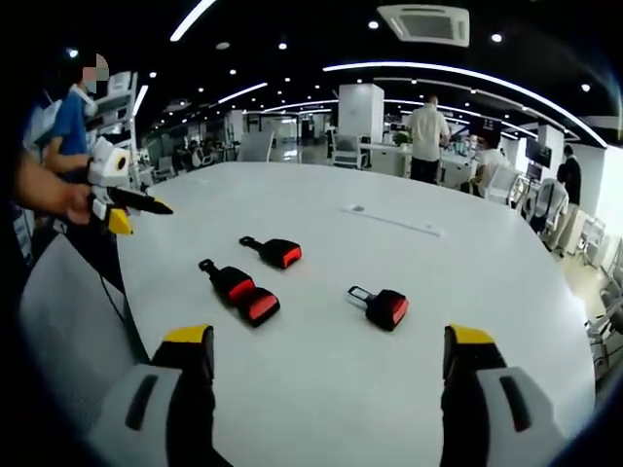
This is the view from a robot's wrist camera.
### Next, the distance between point (241, 373) and point (389, 260).
1. 31.5 cm
2. 61.8 cm
1

### Distance of point (207, 344) relative to point (397, 367)?
1. 20.8 cm
2. 8.4 cm
3. 13.2 cm
1

### Check: point (427, 85) nearer than 200 cm to camera?
1. No
2. Yes
1

### Find the depth of point (389, 260).
1. 37.8 cm
2. 85.0 cm
3. 127.6 cm
4. 56.7 cm
1

### So how far away from us is point (410, 98) in this picture?
1. 452.5 cm
2. 871.1 cm
3. 1677.1 cm
1

### Checking: how far is point (397, 367) from my camera right now?
1. 40.3 cm
2. 19.1 cm
3. 85.0 cm
2

